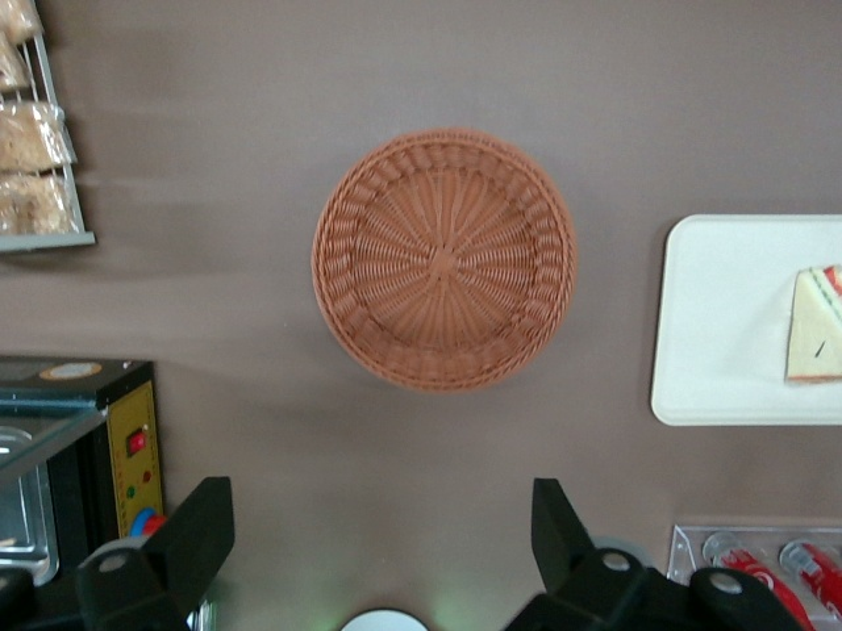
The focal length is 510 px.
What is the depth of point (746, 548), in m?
0.70
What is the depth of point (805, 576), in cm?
66.7
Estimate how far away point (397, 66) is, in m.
0.57
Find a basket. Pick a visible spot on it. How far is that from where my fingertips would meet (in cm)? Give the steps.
Where the fingertips would meet: at (386, 485), depth ≈ 16.3 cm
Basket: at (445, 242), depth ≈ 60.2 cm
Ahead = object depth − fingertip depth = 60.2 − 16.3 = 43.9 cm
Right of the fingertips ≈ 3.7 cm
Down from the fingertips ≈ -14.7 cm
Distance = √(ahead² + right² + down²) = √(43.9² + 3.7² + (-14.7)²) = 46.4 cm
